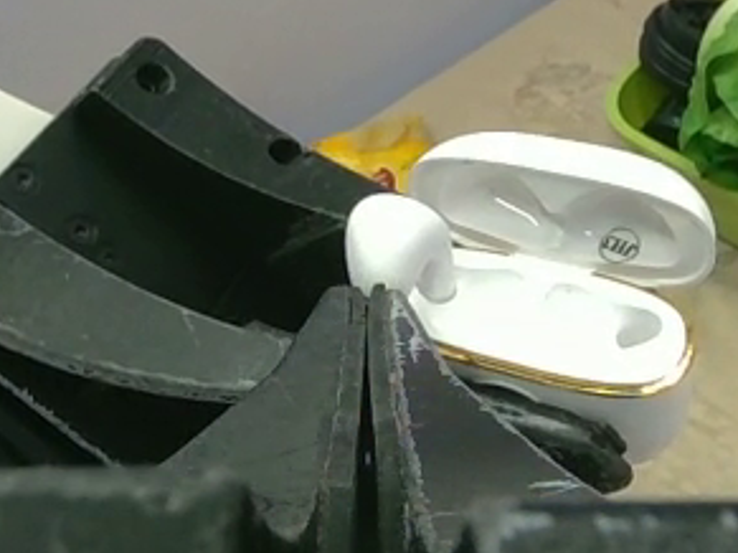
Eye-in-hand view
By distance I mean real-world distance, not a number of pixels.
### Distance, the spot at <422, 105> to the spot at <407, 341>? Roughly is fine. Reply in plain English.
Roughly 76 cm in a straight line.

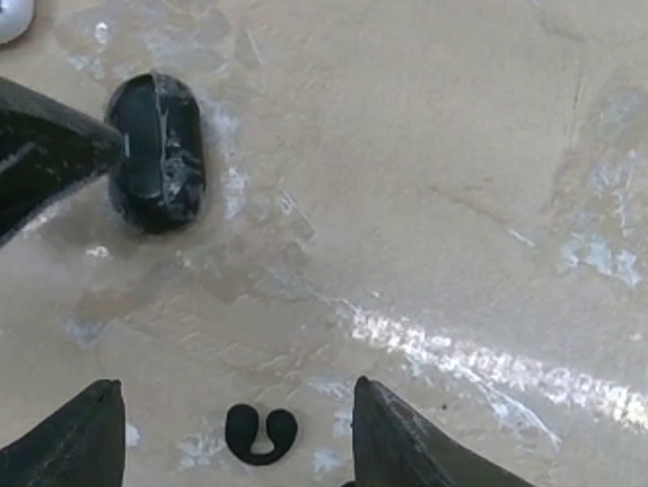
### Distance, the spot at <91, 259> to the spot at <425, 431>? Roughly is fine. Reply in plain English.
Roughly 23 cm in a straight line.

